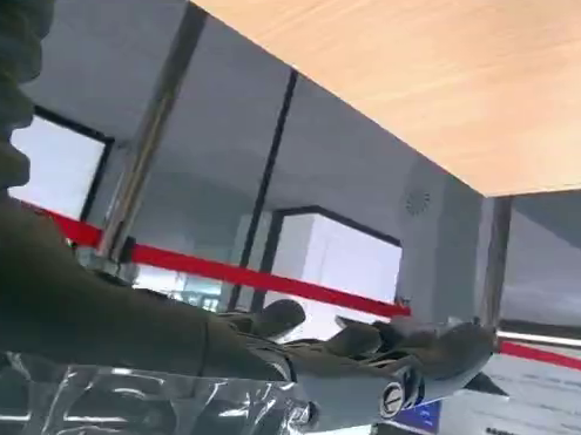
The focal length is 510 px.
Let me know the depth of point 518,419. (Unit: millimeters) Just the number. 6881
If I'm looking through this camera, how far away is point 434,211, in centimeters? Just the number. 148
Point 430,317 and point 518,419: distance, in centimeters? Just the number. 675
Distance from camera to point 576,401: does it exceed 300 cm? Yes
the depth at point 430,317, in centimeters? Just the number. 137
